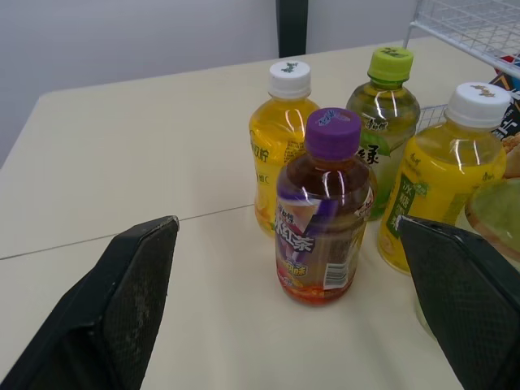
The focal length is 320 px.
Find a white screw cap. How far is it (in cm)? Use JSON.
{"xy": [477, 106], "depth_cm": 18.1}
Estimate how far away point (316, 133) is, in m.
0.171
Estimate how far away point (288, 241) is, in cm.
21.3
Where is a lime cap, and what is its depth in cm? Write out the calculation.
Location: (391, 64)
Edge pixels: (371, 59), (410, 68)
Size in pixels = sqrt((410 - 371)**2 + (68 - 59)**2) = 40 px
Physical size ~ 2.9 cm
Depth = focal length * physical size / size in pixels = 320 * 2.9 / 40 = 23.2 cm
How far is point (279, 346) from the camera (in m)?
0.234
